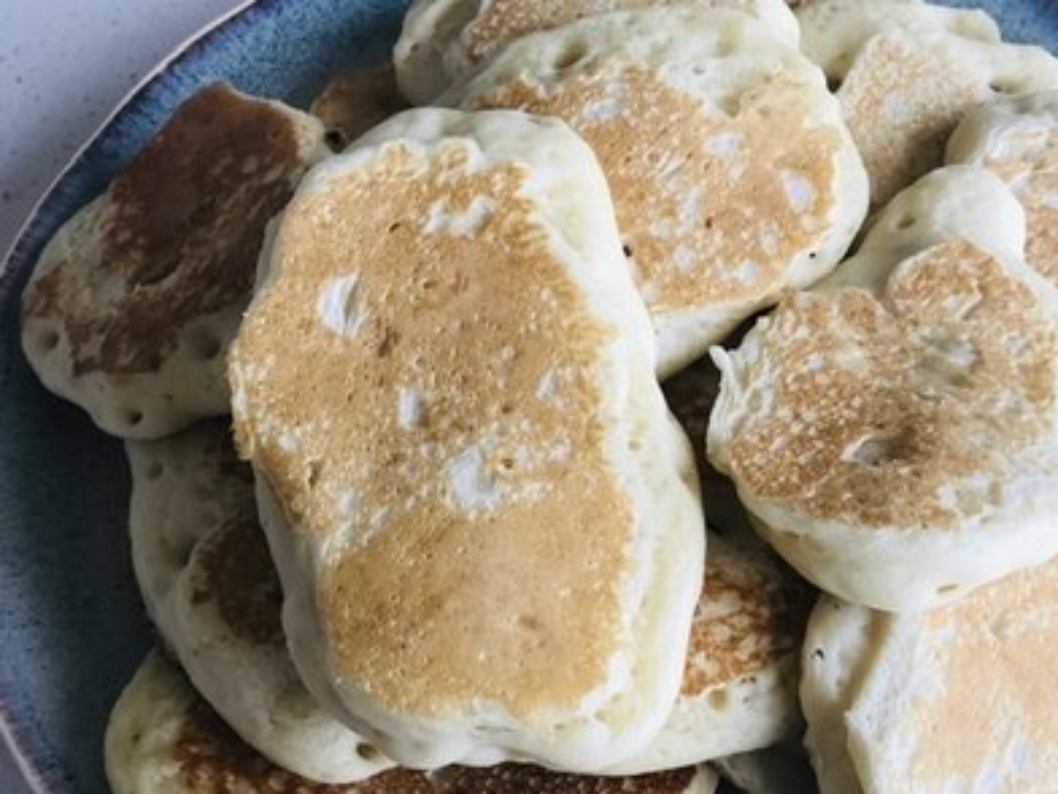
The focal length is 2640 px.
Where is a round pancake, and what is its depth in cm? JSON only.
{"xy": [468, 449], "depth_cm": 48.3}
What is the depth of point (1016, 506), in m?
0.474
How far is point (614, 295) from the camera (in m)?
0.490
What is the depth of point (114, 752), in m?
0.523
